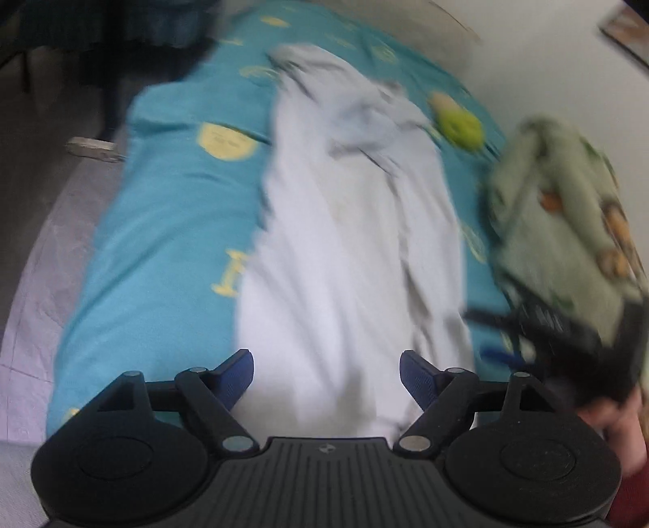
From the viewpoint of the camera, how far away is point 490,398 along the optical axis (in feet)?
0.26

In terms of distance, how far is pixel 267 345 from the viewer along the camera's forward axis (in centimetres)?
25.0

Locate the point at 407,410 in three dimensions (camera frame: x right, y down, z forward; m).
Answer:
(0.080, 0.130, 0.279)

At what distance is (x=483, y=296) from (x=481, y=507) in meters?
0.45

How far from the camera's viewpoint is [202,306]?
0.24m

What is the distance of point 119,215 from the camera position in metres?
0.25

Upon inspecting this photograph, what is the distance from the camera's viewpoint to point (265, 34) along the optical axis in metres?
0.51

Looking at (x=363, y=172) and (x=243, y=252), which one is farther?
(x=363, y=172)

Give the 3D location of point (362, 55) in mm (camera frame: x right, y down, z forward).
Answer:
(92, -611, 643)

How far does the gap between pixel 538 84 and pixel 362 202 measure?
1287 mm

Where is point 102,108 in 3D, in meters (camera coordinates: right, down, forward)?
(-0.793, -0.610, 0.696)

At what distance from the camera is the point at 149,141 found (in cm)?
31.0

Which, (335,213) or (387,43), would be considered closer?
(335,213)

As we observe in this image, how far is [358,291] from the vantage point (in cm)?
30.5

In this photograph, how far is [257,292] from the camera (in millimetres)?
268

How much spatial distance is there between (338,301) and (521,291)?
0.36 metres

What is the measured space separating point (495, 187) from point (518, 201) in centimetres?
6.3

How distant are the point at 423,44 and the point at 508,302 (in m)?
1.00

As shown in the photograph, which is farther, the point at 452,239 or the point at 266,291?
the point at 452,239

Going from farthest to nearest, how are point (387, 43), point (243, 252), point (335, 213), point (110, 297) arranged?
point (387, 43) > point (335, 213) > point (243, 252) > point (110, 297)

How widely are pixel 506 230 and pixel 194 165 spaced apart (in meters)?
0.52

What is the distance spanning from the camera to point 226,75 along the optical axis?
1.243ft

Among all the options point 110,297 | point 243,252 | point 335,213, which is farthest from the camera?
point 335,213
